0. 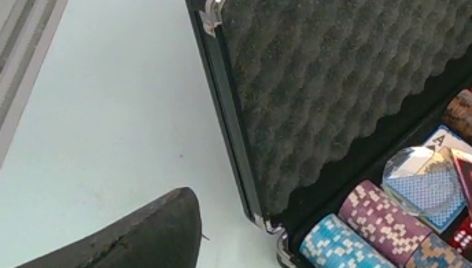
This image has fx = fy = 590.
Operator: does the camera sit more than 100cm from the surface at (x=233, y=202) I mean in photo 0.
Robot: no
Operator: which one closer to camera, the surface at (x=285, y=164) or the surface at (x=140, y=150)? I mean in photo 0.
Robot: the surface at (x=285, y=164)
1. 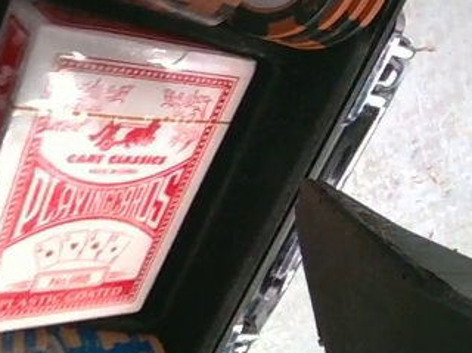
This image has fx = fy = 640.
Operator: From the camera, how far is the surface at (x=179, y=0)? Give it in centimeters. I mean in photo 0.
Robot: 66.7cm
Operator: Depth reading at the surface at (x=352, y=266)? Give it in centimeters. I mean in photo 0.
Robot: 42.2cm
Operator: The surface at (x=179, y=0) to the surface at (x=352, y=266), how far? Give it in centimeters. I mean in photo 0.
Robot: 37.0cm
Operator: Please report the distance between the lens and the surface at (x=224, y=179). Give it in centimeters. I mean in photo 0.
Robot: 52.6cm
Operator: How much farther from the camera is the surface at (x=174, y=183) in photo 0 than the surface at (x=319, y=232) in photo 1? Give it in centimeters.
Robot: 39.3cm
